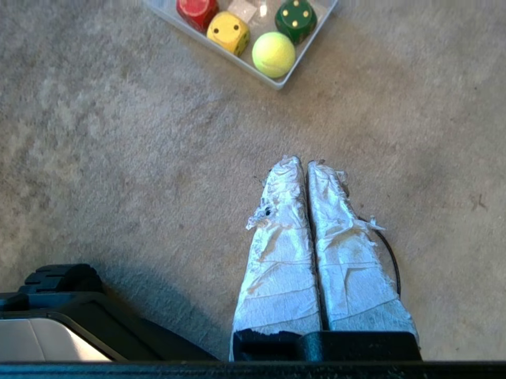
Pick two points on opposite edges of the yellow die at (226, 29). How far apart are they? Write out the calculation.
Real size ≈ 6.2 cm
Edges: (211, 19), (247, 43)
Size in pixels = √((247 - 211)² + (43 - 19)²) = 43 px
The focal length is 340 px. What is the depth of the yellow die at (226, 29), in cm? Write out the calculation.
Distance = focal length × real size / size in pixels = 340 × 6.2 / 43 = 49.0 cm
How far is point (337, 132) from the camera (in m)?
0.553
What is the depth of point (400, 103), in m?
0.551
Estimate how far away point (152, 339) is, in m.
0.388
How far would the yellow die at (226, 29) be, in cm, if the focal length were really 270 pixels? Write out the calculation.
Distance = focal length × real size / size in pixels = 270 × 6.2 / 43 = 38.9 cm
